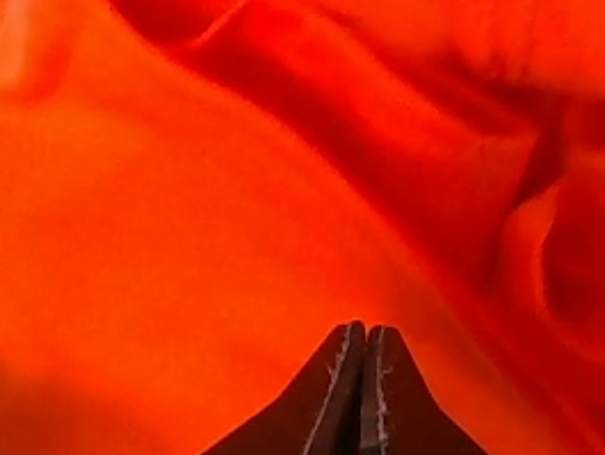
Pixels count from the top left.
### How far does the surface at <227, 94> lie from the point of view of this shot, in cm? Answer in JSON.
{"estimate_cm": 19.2}

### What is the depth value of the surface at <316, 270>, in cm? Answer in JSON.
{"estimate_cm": 20.3}

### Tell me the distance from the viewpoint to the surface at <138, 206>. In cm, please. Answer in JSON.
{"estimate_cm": 21.7}

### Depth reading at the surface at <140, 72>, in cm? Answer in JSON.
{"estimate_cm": 20.3}

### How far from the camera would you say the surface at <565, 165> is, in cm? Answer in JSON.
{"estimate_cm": 17.4}

